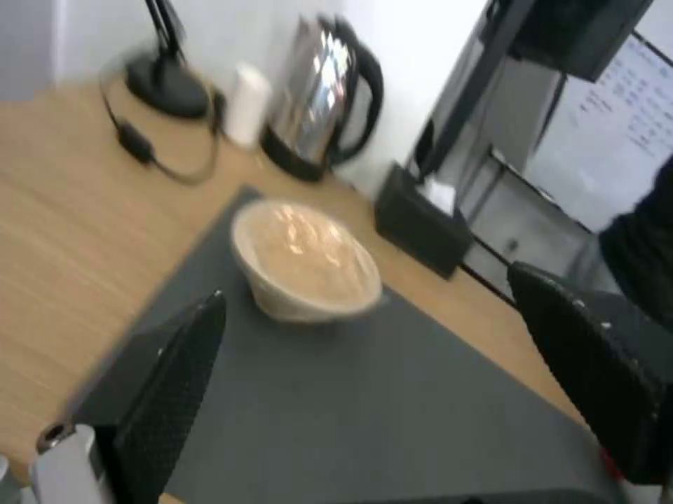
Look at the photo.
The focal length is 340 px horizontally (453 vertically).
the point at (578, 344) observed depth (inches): 3.5
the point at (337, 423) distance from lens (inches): 14.2
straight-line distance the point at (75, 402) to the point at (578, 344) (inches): 12.1
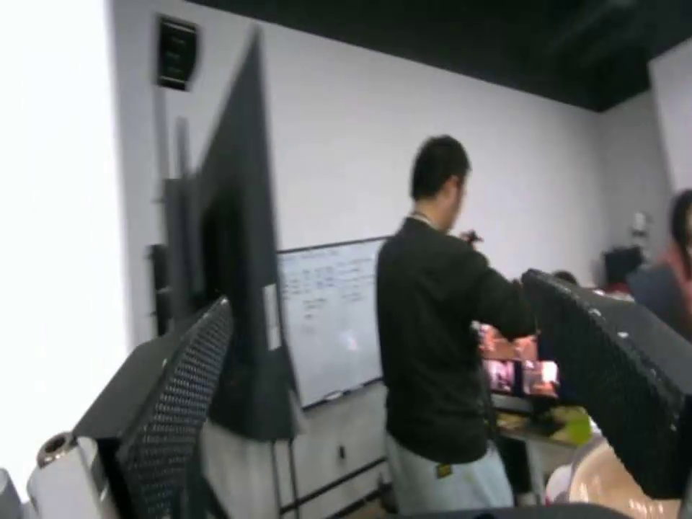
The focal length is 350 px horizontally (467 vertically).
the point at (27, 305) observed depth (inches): 18.0
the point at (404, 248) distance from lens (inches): 45.5
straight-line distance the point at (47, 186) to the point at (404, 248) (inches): 35.8
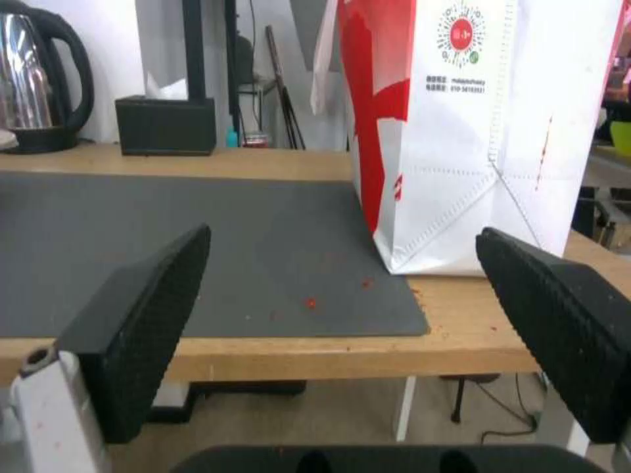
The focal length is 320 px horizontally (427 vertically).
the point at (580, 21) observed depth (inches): 11.2
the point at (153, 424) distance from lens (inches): 45.4
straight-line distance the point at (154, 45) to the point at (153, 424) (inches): 37.9
